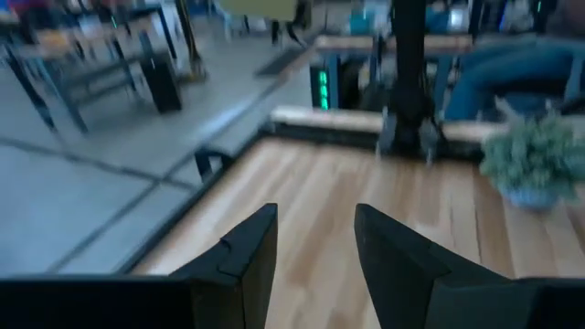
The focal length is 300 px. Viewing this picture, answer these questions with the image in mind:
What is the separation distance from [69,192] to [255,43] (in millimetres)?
4174

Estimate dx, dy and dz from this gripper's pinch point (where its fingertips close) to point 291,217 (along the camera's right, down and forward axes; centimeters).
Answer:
(-1.6, 7.3, 43.0)

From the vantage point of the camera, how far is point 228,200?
597mm

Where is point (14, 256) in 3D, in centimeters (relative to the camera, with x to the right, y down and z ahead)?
(-164.8, 52.5, 172.5)

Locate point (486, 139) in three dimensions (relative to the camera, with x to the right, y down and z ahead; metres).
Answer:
(0.326, -0.047, 0.498)

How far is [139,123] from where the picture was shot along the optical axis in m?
3.215

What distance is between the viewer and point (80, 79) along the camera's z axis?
10.785 ft

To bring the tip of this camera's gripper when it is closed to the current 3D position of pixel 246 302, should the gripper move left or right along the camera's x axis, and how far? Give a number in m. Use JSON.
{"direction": "left", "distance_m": 0.020}

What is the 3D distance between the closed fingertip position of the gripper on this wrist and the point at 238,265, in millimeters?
52

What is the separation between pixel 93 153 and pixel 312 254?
2967mm

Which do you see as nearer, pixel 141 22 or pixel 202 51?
pixel 141 22

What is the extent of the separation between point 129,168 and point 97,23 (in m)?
2.174

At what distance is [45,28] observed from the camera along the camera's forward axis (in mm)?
3245

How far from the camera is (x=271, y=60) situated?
186.60 inches

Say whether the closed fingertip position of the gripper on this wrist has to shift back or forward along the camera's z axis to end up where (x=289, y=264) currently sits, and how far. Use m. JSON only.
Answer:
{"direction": "forward", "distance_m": 0.346}

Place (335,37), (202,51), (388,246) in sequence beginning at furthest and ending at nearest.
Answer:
1. (202,51)
2. (335,37)
3. (388,246)

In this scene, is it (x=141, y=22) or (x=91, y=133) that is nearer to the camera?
(x=91, y=133)

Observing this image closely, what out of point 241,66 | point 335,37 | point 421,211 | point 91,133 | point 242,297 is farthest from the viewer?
point 241,66

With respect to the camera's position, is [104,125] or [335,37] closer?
[335,37]

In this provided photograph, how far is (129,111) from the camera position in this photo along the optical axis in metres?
3.514

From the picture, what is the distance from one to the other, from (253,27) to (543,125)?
6391 millimetres

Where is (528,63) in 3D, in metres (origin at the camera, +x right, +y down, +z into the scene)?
(1.130, -0.500, 1.411)

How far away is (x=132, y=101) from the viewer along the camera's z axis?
12.382ft

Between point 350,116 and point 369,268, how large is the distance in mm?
770

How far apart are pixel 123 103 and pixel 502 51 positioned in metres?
3.946

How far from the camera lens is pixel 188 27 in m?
4.297

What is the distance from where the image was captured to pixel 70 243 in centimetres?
176.9
